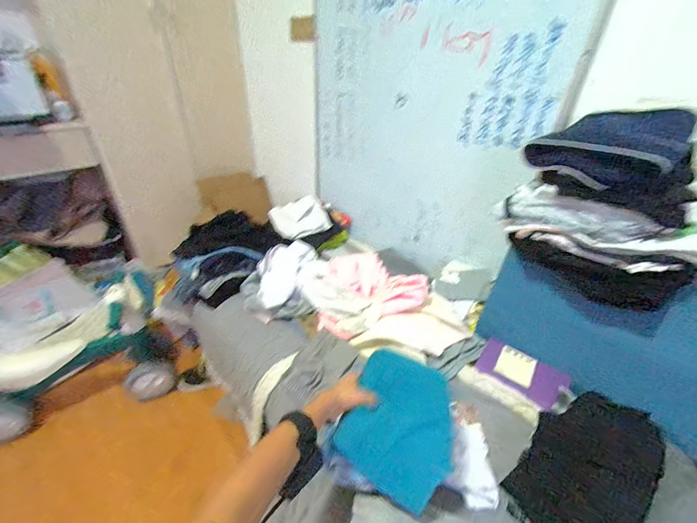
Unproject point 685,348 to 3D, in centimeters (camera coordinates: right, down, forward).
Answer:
(65.3, 16.8, 58.4)

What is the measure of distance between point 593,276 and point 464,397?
409 mm

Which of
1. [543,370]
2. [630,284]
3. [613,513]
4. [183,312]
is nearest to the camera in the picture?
[613,513]

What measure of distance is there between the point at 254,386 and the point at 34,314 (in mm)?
1361

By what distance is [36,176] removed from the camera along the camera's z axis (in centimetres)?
132.6

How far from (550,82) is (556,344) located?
0.631 m

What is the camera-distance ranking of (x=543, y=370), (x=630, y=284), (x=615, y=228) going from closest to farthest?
(x=615, y=228), (x=630, y=284), (x=543, y=370)

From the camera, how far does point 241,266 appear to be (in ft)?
3.340

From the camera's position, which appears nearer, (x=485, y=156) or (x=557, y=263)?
(x=557, y=263)

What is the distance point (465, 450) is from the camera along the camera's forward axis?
0.563m

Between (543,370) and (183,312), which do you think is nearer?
(543,370)

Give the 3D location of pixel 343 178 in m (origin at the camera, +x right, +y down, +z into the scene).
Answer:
(-0.024, -0.369, 1.343)

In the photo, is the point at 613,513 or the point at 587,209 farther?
the point at 587,209

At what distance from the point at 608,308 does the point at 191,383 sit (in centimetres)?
135.3

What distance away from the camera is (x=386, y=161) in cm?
118.9

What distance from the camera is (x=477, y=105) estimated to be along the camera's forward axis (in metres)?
0.840

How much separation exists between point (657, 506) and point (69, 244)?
8.218 ft

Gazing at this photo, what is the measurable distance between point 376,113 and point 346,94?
5.57 inches

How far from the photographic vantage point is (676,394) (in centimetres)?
58.4

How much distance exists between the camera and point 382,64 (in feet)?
3.296

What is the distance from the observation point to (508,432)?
2.013 ft

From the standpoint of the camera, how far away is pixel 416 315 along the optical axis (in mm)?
814

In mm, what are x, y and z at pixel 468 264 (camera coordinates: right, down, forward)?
(391, 9, 985)
